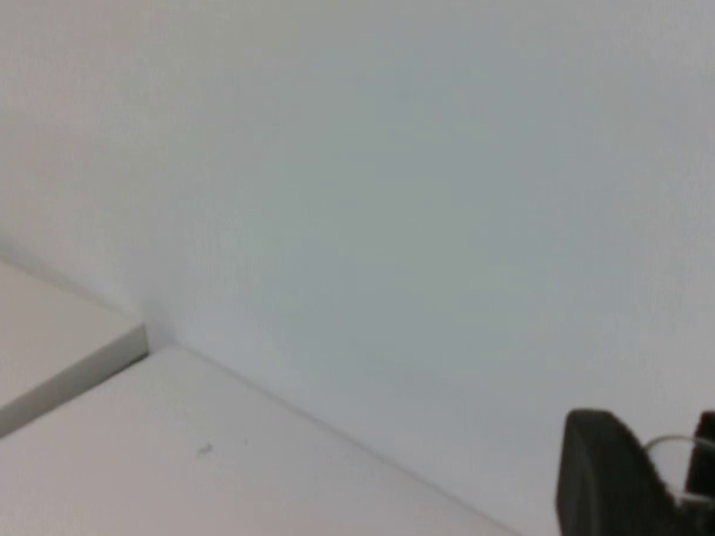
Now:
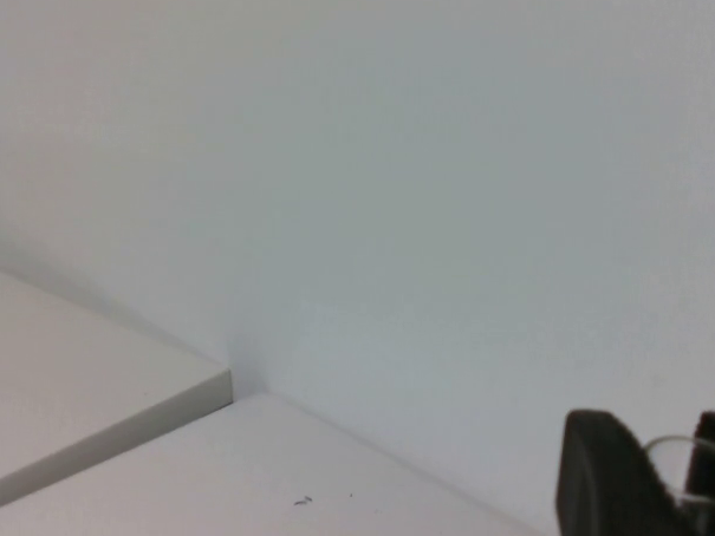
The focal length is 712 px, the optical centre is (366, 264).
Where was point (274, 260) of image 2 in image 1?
[170, 236]
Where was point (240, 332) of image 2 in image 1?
[148, 296]
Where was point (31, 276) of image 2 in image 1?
out of view
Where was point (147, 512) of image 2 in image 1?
[69, 466]
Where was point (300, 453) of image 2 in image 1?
[205, 404]
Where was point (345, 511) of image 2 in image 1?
[241, 454]
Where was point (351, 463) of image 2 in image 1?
[249, 410]
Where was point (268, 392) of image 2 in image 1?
[178, 347]
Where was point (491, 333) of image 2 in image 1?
[352, 307]
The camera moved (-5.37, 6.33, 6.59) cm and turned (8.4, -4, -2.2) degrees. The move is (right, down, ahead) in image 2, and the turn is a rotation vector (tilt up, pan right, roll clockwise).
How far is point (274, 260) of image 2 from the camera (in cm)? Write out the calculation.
Same point in image 1: (170, 236)
Lens distortion: small
Corrected for the turn = (170, 236) rotated by (-8.4, 4, 2.2) degrees = (221, 334)
Parallax in y = 334 − 260 = 74 px
Pixels from centre = 334 − 264 = 70 px
Depth = (focal length × move down − pixels from centre × move ahead) ÷ parallax = (712 × 6.33 − 70 × 6.59) ÷ 74 = (4506.96 − 461.3) ÷ 74 = 4045.66 ÷ 74 = 54.7 cm
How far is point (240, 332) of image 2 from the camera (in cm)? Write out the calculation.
Same point in image 1: (148, 296)
Lens distortion: small
Corrected for the turn = (148, 296) rotated by (-8.4, 4, 2.2) degrees = (195, 393)
Parallax in y = 393 − 332 = 61 px
Pixels from centre = 393 − 264 = 129 px
Depth = (focal length × move down − pixels from centre × move ahead) ÷ parallax = (712 × 6.33 − 129 × 6.59) ÷ 61 = (4506.96 − 850.11) ÷ 61 = 3656.85 ÷ 61 = 59.9 cm
